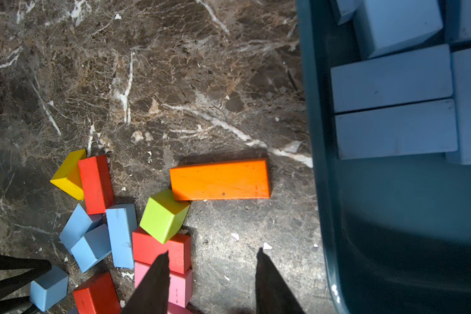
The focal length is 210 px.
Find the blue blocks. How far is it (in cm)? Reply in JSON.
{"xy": [392, 89], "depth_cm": 13.1}
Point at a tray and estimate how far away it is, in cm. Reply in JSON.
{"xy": [368, 242], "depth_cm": 15.3}
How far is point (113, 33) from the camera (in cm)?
23.1
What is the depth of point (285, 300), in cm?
6.6
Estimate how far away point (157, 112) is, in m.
0.217
